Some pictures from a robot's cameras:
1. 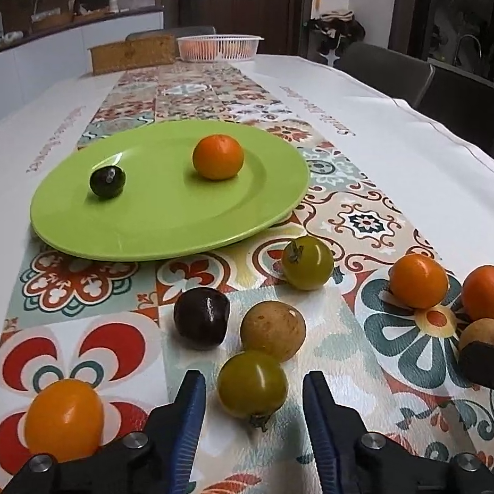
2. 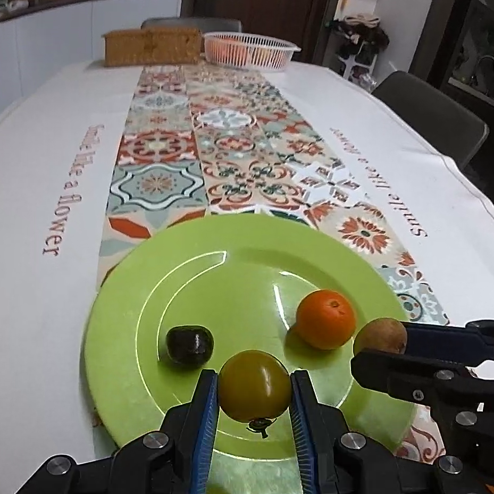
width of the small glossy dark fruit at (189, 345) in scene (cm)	2.7
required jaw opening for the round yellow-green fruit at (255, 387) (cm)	2.7
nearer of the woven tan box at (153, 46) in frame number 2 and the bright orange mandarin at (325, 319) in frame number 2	bright orange mandarin
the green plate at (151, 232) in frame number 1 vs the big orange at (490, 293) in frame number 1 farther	green plate
